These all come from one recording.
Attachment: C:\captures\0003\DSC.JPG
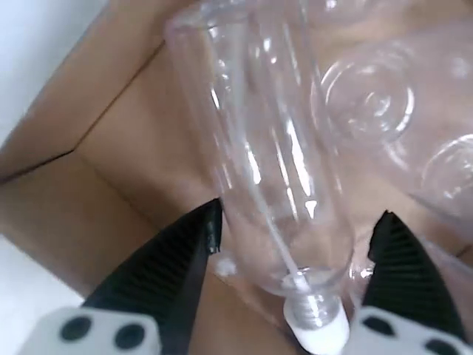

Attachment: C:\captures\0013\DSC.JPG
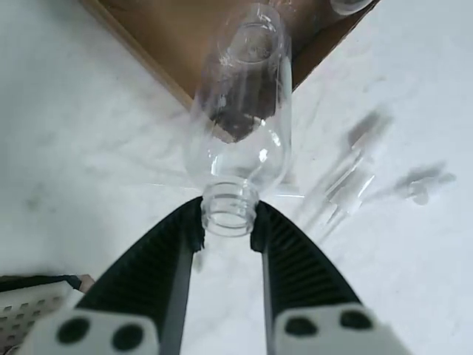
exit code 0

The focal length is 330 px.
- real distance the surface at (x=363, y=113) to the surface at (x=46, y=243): 29.7 centimetres
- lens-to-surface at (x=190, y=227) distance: 12.4 centimetres
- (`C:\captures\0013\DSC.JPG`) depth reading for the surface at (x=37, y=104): 24.9 centimetres
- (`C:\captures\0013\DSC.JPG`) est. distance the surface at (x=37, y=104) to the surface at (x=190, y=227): 19.8 centimetres
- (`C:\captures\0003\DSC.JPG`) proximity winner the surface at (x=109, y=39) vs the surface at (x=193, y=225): The surface at (x=109, y=39)
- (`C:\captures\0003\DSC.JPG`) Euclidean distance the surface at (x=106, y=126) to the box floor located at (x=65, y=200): 3.8 centimetres
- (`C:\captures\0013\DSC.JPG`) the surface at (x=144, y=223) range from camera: 27.9 centimetres
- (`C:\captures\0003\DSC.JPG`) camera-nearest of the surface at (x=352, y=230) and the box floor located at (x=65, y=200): The box floor located at (x=65, y=200)
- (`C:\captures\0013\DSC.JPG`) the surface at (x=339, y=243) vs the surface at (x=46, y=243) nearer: The surface at (x=46, y=243)
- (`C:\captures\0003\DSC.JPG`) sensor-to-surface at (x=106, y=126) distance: 14.4 centimetres
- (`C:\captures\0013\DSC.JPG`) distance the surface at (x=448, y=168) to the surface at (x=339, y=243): 14.5 centimetres
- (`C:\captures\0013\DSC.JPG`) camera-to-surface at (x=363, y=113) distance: 31.8 centimetres
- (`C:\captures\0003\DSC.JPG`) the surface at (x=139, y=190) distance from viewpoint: 15.2 centimetres
